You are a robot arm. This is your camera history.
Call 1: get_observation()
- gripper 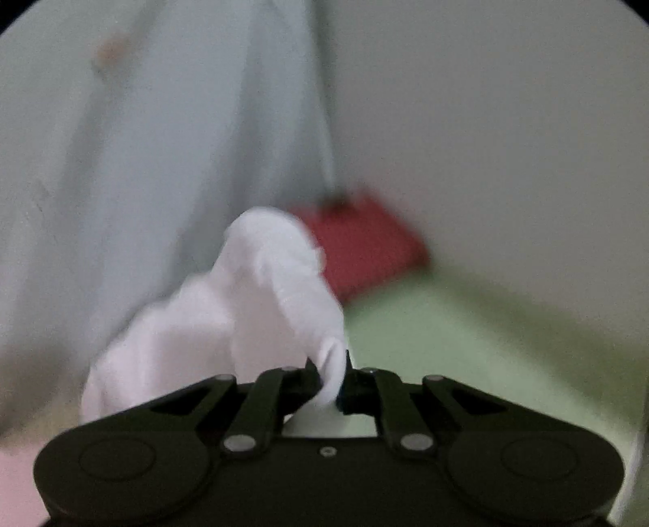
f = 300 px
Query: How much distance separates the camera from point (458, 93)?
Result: 33.8 centimetres
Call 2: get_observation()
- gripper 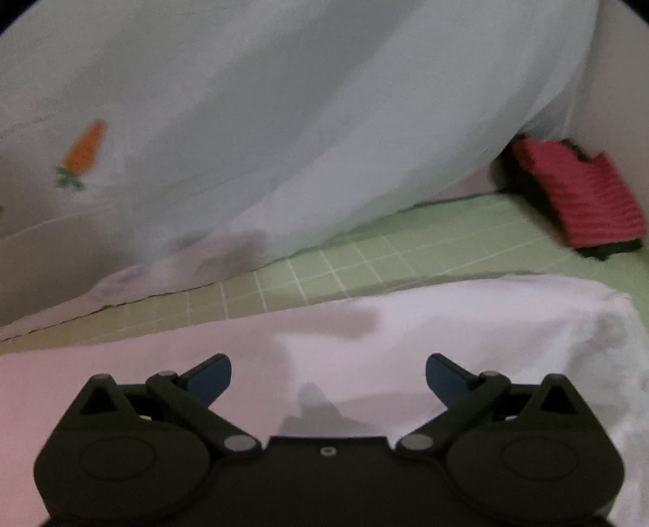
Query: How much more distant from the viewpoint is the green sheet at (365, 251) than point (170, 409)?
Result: 28.2 centimetres
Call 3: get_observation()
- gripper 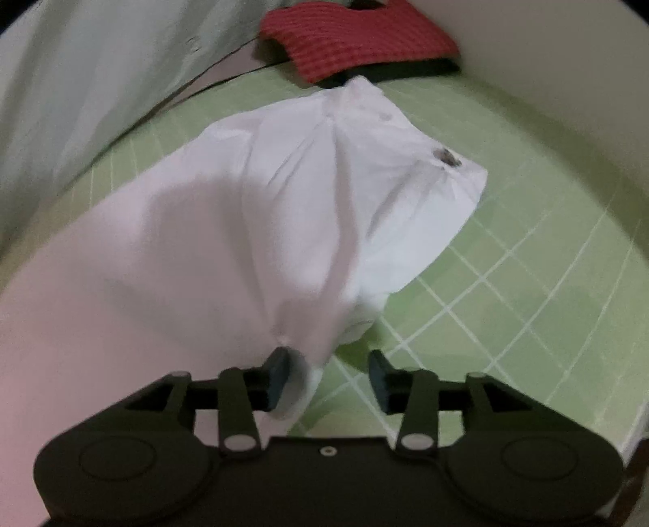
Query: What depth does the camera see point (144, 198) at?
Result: 23.2 centimetres
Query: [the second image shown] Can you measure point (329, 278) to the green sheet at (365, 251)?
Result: 6.0 centimetres
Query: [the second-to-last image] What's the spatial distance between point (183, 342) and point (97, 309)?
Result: 16.1 centimetres
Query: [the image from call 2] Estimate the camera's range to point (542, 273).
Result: 31.9 centimetres
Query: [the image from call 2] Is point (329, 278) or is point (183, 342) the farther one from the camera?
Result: point (329, 278)
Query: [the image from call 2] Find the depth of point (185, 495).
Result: 3.7 centimetres
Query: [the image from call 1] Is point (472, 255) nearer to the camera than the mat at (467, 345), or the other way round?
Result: the mat at (467, 345)
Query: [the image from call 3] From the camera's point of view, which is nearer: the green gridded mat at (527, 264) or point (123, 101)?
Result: the green gridded mat at (527, 264)
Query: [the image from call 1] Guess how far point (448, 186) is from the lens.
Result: 44.5 centimetres
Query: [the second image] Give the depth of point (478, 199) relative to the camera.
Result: 45.0 centimetres
